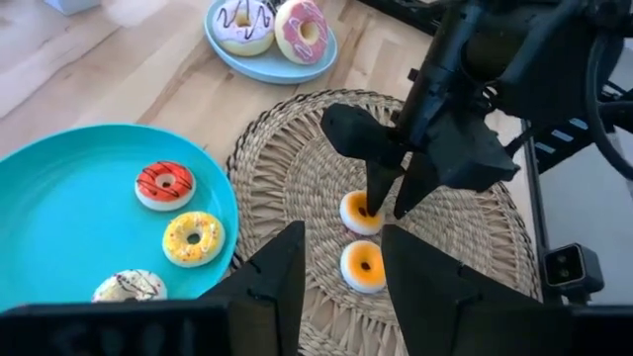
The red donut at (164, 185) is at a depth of 11.1 inches.
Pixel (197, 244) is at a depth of 10.4 inches.
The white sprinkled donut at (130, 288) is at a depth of 9.1 inches.
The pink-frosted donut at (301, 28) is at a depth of 17.2 inches.
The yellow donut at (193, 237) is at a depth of 10.9 inches.
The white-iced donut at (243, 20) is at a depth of 16.1 inches.
